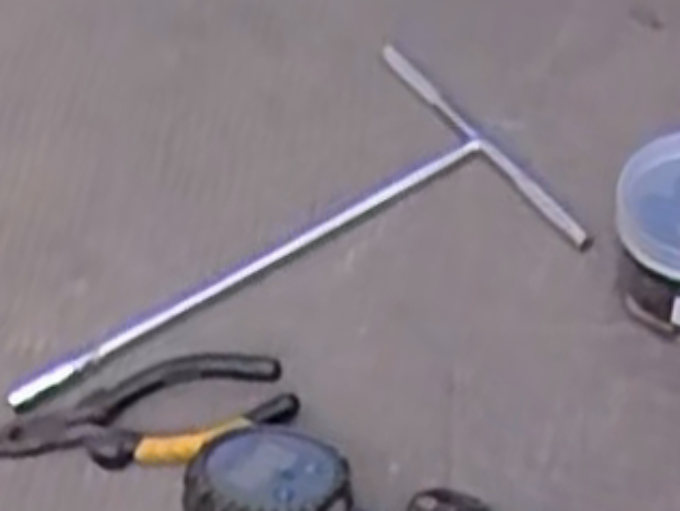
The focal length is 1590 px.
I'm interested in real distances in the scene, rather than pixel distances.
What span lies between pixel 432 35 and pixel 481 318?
0.205 metres

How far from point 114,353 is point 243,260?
3.70 inches

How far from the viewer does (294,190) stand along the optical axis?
871 millimetres

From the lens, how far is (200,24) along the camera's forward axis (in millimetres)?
934

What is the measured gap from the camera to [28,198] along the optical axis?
0.865m

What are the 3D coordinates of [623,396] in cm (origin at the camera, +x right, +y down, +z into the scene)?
(13.6, 6.8, 75.6)

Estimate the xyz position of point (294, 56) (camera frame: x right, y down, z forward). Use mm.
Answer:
(-25, -111, 896)

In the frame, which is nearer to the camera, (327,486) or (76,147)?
(327,486)

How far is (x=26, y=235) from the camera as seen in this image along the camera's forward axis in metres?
0.849

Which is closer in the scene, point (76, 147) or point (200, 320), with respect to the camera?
point (200, 320)

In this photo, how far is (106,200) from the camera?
0.849 m

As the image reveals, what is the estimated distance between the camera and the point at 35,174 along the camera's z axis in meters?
0.876

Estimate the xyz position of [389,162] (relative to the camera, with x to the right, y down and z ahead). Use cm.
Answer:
(2.7, -5.1, 87.8)

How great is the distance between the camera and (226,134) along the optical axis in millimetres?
875

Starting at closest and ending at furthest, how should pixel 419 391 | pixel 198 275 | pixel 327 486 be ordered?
pixel 327 486 < pixel 419 391 < pixel 198 275

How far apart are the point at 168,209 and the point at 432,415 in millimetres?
197

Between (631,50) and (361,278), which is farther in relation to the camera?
(631,50)

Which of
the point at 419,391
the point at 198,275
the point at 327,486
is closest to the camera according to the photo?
the point at 327,486

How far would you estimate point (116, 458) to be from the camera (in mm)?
750

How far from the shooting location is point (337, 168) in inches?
34.55

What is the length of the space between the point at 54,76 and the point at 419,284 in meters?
0.257

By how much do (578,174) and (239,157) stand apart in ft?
0.606

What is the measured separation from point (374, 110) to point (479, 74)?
2.61 inches
